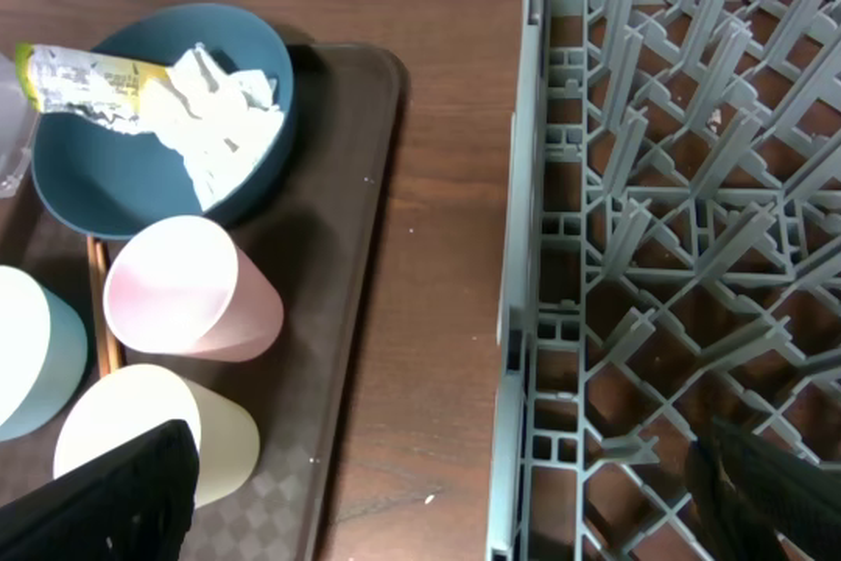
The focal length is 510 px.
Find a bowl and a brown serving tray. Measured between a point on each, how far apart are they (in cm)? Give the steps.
Bowl: at (11, 328), depth ≈ 35.5 cm
Brown serving tray: at (306, 234), depth ≈ 36.0 cm
Difference in the image plane ≈ 21.9 cm
Depth difference = 36.0 - 35.5 = 0.5 cm
Distance = √(difference in the image plane² + depth difference²) = √(21.9² + 0.5²) = 21.9 cm
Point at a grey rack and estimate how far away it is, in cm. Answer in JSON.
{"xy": [721, 270], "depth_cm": 27.8}
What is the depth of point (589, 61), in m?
0.361
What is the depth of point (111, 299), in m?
0.266
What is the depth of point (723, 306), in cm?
29.6
